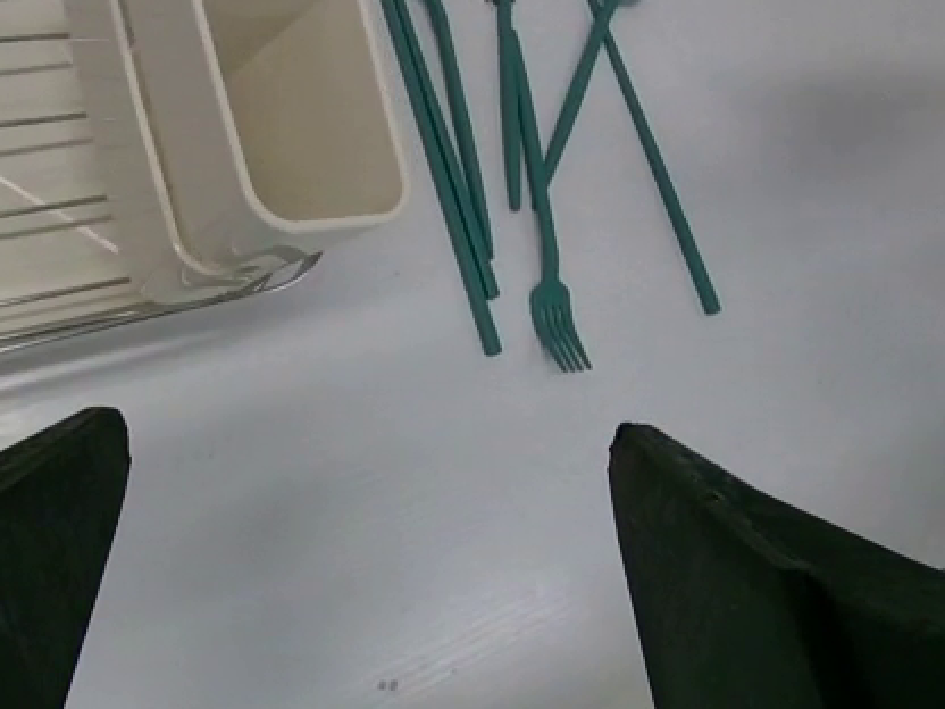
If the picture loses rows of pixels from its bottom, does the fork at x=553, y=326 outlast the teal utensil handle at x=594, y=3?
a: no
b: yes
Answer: a
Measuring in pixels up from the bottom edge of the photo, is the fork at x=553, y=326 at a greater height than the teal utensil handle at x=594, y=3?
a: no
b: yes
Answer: a
